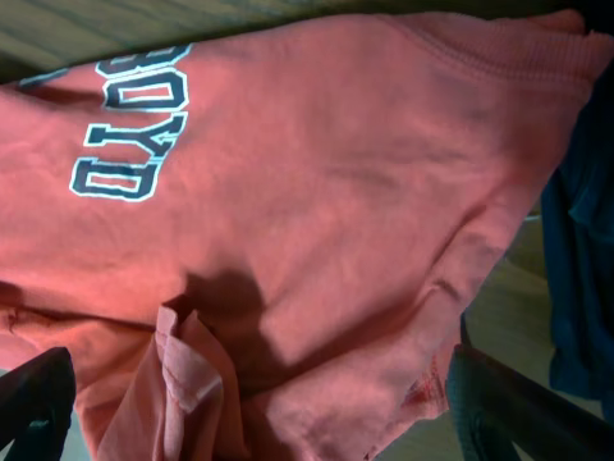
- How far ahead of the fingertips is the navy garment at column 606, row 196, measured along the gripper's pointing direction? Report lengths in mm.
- 65 mm forward.
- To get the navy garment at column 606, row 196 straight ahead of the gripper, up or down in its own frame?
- It's up.
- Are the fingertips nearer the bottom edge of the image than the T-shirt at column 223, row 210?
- Yes.
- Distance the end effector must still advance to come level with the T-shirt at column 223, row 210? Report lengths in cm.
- 11.4 cm or so.
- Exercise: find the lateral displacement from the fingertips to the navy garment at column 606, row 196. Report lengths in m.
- 0.123 m to the right, approximately.
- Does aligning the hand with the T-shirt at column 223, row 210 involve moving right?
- No.
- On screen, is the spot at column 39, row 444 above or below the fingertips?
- In the 2D image, the spot at column 39, row 444 is below the fingertips.
